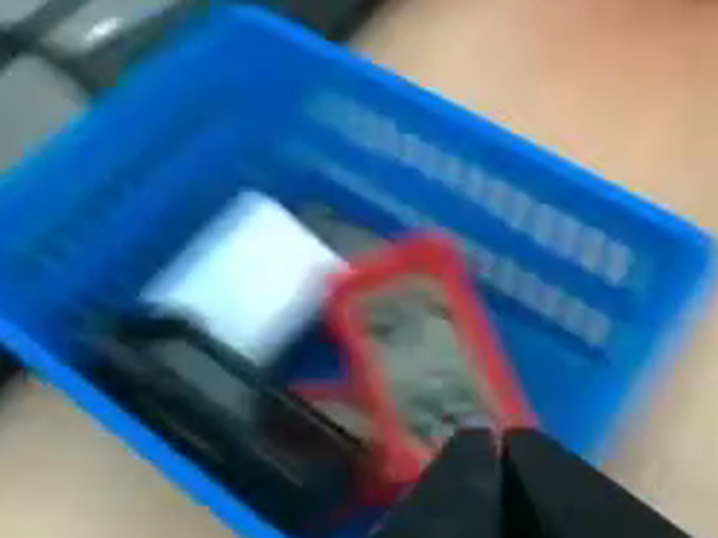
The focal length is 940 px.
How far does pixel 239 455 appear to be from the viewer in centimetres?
19.7

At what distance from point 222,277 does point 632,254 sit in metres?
0.103

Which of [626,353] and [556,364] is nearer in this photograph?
[626,353]

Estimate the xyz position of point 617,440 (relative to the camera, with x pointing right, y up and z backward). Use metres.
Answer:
(0.067, -0.044, -0.239)

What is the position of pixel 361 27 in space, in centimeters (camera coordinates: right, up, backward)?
(0.2, 8.6, -34.1)

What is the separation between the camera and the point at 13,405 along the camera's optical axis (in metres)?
0.263

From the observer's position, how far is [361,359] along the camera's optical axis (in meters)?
0.225

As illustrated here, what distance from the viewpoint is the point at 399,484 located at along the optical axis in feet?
0.688

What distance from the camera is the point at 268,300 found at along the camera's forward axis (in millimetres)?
239

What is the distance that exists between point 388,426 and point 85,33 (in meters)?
1.470

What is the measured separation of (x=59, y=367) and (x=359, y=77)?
0.350 feet

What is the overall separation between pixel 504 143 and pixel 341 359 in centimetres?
6.7

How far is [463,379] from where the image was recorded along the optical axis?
0.218m

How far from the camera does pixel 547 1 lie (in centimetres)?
33.9

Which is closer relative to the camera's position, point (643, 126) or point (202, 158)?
point (202, 158)

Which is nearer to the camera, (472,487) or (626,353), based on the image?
(472,487)

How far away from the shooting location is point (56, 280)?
0.243 metres
